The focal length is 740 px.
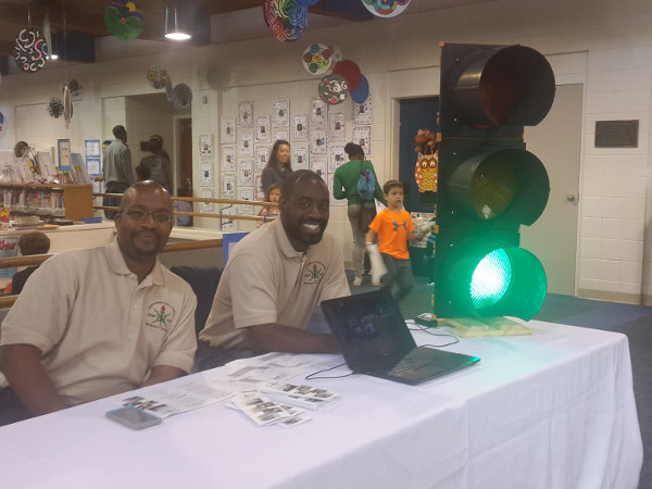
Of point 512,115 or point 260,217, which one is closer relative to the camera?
point 512,115

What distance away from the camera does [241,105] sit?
35.0ft

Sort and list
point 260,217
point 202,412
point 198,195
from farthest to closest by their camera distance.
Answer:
point 198,195 → point 260,217 → point 202,412

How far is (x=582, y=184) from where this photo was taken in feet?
24.6

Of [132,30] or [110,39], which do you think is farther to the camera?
[110,39]

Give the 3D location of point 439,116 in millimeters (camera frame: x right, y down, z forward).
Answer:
(351, -395, 2316)

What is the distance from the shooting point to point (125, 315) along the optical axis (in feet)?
7.47

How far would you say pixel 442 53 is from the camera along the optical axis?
2.30m

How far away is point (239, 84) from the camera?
1062 centimetres

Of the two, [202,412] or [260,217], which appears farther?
[260,217]

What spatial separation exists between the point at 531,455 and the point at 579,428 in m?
0.32

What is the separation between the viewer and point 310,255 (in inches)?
108

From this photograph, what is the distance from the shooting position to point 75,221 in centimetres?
827

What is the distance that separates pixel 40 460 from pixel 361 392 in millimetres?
812

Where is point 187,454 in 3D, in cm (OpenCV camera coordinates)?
(-28, 43, 150)

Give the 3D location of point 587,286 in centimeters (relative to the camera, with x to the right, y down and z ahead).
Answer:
(263, 42, 758)

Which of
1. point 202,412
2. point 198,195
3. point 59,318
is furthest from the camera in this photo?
point 198,195

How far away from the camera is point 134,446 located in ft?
5.05

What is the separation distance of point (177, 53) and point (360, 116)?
3663mm

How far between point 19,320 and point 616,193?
6.39m

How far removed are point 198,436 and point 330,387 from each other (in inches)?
19.0

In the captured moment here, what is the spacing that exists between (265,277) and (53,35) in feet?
34.4

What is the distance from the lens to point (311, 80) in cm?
969
